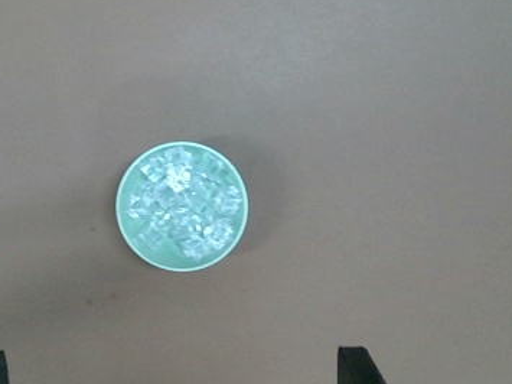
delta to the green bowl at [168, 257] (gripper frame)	Left: 3 centimeters, down: 10 centimeters, forward: 42 centimeters.
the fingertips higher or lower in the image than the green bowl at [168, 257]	Lower.
